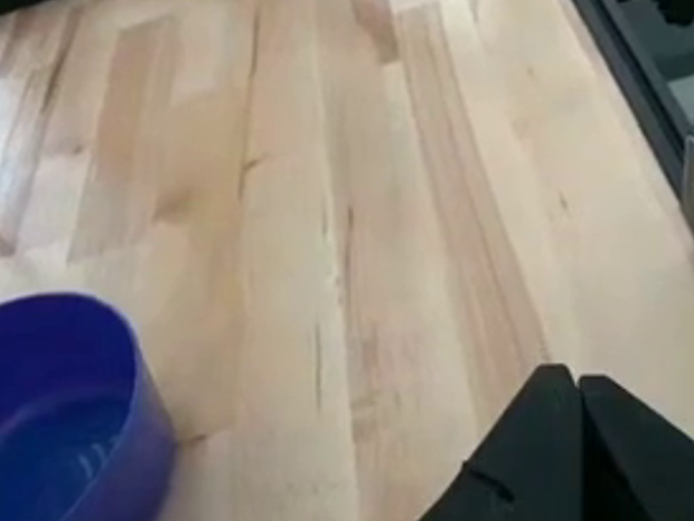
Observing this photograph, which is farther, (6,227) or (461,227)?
(6,227)

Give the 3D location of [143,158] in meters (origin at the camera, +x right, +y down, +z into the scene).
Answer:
(-0.103, -0.053, 0.458)

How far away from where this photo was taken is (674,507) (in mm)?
65

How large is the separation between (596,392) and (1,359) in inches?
11.68

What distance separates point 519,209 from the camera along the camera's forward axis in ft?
1.100

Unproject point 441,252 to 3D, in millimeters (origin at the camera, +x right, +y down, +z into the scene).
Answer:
(39, -3, 335)

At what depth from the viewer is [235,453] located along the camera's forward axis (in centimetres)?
30.8

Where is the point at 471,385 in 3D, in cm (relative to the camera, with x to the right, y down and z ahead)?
(4.4, 4.4, 28.8)

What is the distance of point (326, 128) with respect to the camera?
0.422 metres

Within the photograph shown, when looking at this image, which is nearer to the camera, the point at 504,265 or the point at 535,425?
the point at 535,425

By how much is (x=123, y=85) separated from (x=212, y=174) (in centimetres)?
12.6

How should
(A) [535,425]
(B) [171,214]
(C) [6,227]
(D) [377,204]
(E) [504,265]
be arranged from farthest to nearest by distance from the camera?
(C) [6,227], (B) [171,214], (D) [377,204], (E) [504,265], (A) [535,425]

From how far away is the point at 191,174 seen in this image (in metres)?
0.435

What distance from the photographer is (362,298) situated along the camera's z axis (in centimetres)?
33.5

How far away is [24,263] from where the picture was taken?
433mm

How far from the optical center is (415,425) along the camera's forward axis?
286 millimetres

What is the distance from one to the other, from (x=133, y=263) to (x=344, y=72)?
14.6cm

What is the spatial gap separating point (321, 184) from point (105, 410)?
0.134 m

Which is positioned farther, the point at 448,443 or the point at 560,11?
the point at 560,11

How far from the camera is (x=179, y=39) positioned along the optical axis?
0.536 metres

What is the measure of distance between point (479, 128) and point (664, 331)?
0.146 metres

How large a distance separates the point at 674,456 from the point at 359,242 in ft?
0.932

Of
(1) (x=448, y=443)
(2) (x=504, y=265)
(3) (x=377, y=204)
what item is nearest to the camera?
(1) (x=448, y=443)
